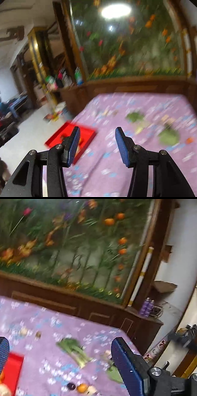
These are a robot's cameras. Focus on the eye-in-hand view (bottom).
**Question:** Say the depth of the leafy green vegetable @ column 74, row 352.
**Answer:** 0.65 metres

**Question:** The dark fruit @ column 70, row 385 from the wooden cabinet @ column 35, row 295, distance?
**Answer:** 1.20 metres

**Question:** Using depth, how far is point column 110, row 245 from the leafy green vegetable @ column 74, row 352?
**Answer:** 1.32 metres

